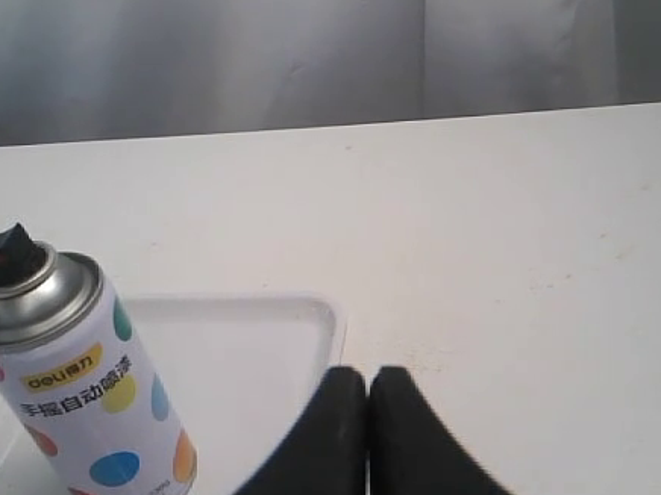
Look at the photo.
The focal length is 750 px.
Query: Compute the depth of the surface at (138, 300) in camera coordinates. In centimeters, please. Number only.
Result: 50.1
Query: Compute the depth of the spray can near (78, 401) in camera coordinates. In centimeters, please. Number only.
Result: 31.6
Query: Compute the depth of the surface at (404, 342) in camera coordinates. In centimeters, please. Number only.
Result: 44.8
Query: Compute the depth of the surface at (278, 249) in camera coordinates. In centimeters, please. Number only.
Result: 53.7
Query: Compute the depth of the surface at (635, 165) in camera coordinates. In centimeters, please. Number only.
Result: 55.7
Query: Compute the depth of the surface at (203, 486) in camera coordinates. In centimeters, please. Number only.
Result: 38.7
